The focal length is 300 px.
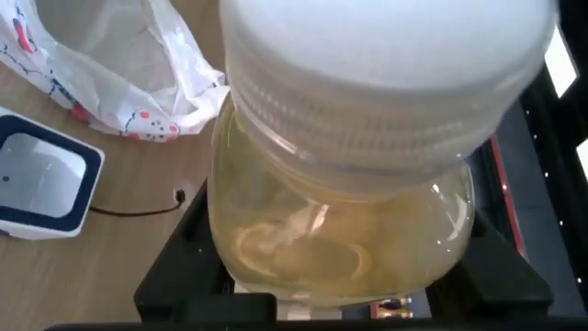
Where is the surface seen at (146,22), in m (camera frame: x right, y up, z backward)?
(-0.224, 0.218, -0.464)

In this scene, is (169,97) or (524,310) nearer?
(524,310)

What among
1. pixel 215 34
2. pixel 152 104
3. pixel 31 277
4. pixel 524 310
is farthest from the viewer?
pixel 215 34

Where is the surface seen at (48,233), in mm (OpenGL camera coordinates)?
(-216, -62, -264)

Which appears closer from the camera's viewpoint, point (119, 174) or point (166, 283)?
point (166, 283)

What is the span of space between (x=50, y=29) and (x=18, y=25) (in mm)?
61

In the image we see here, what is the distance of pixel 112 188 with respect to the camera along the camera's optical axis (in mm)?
397

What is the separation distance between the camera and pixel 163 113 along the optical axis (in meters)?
0.440

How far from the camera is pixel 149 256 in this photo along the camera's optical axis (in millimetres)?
441

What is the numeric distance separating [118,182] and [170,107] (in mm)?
147

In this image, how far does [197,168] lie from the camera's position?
22.80 inches

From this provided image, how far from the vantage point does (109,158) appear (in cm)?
40.0

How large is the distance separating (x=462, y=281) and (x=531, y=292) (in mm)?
13

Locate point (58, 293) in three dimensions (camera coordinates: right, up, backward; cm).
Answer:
(-25.1, -14.1, -32.2)

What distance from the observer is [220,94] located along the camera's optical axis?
1.538ft

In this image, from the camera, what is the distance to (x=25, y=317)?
0.959ft

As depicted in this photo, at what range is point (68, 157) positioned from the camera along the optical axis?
0.288 m

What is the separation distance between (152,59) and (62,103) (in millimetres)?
188

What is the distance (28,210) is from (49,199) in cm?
1.8

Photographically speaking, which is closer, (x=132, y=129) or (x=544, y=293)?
(x=544, y=293)

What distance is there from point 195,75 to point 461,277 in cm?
47.6

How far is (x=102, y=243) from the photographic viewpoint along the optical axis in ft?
1.231

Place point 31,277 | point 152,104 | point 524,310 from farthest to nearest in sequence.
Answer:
point 152,104
point 31,277
point 524,310
